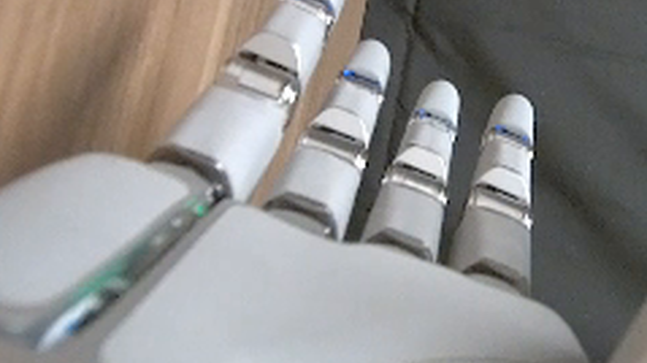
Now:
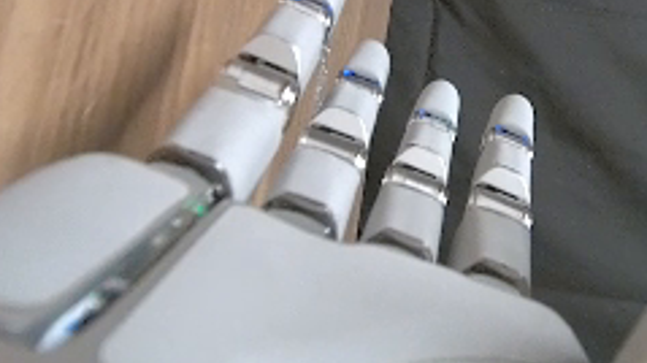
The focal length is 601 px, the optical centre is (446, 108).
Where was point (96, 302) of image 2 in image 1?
on the gripper
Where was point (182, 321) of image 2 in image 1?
on the gripper
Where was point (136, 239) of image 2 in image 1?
on the gripper
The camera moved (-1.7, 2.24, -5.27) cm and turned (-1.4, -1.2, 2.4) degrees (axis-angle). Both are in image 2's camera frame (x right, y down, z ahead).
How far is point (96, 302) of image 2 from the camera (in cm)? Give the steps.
In image 1: it moves with the camera, so can't triangulate
Depth ~ 6.0 cm
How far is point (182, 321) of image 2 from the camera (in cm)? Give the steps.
In image 1: it moves with the camera, so can't triangulate
Depth ~ 6.1 cm
